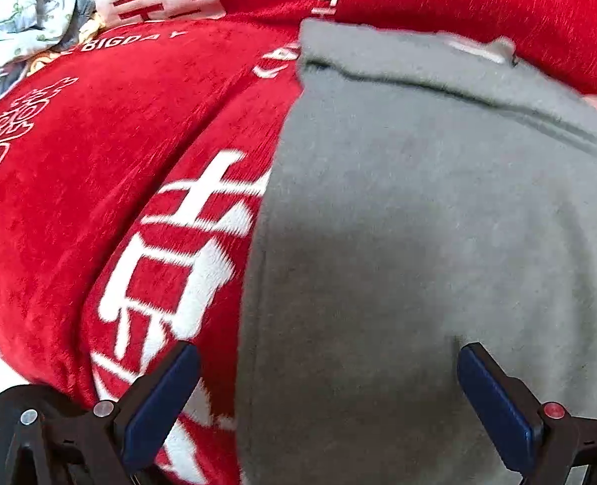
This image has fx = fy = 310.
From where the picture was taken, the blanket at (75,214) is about 7 inches away.
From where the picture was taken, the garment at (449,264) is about 5 inches away.
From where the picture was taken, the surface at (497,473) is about 3 inches away.
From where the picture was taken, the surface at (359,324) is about 4 inches away.
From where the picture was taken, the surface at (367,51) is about 9 inches away.
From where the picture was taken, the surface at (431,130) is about 7 inches away.
